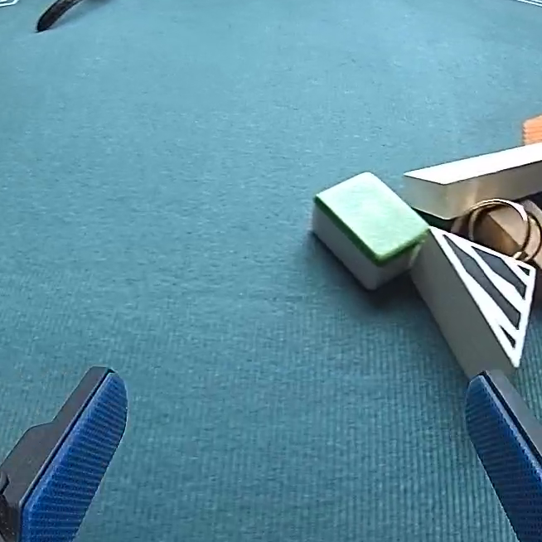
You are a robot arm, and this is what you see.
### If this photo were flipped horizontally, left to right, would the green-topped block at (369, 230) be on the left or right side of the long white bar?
right

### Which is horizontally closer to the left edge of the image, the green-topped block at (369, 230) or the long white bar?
the green-topped block

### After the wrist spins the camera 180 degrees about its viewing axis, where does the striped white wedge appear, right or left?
left

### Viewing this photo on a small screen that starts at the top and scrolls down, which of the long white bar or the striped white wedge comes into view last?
the striped white wedge

